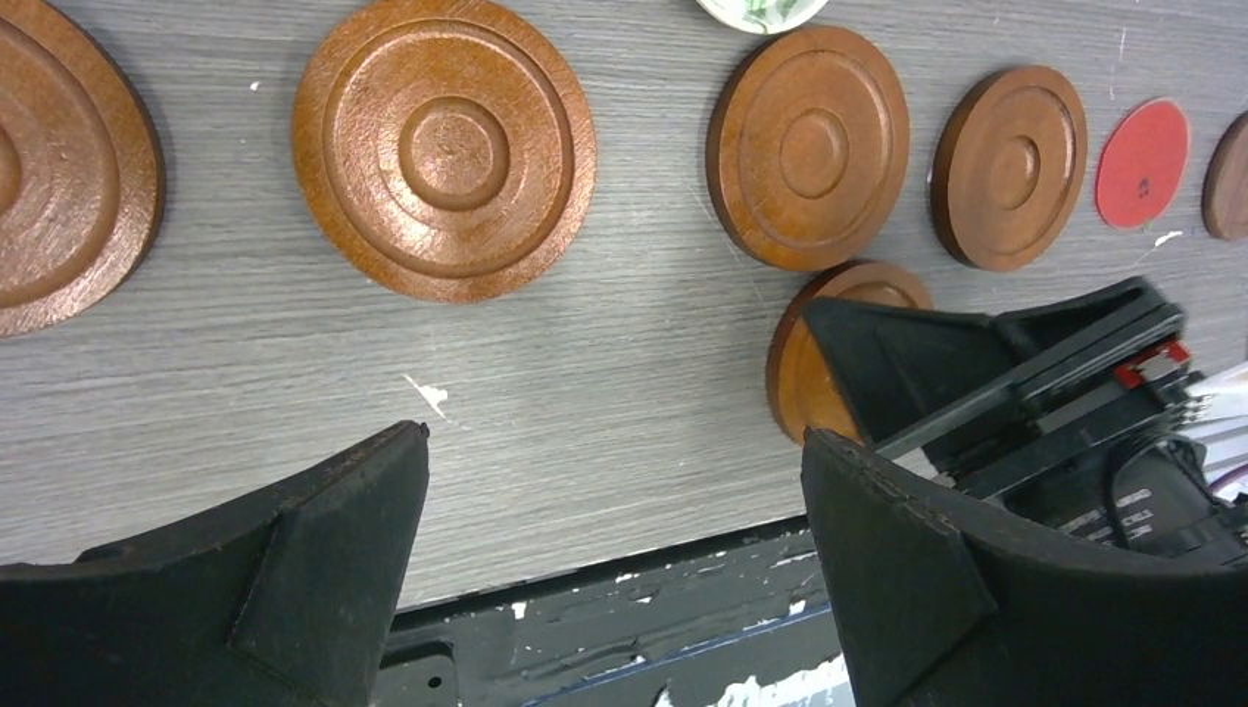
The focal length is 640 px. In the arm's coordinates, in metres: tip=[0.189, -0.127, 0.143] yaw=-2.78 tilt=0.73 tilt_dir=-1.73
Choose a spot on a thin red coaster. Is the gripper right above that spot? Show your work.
Thin red coaster: at (1144, 162)
Where the gripper would land: (489, 327)
Offset right in the picture ≈ 0.422 m
Offset up in the picture ≈ 0.072 m
Picture right, in the arm's axes = (cos(yaw), sin(yaw)) = (cos(-2.78), sin(-2.78)) = (-0.935, -0.354)
Picture up, in the arm's axes = (-sin(yaw), cos(yaw)) = (0.354, -0.935)
Move = offset right × picture right + offset up × picture up = 0.422 × (-0.935, -0.354) + 0.072 × (0.354, -0.935) = (-0.369, -0.217) m
Goal = tip + move = (0.189, -0.127) + (-0.369, -0.217) = (-0.180, -0.344) m
Length of the move = √((-0.369)² + (-0.217)²) = 0.428 m
Lined up (within 0.02 m)? 0.428 ≥ 0.02, so no
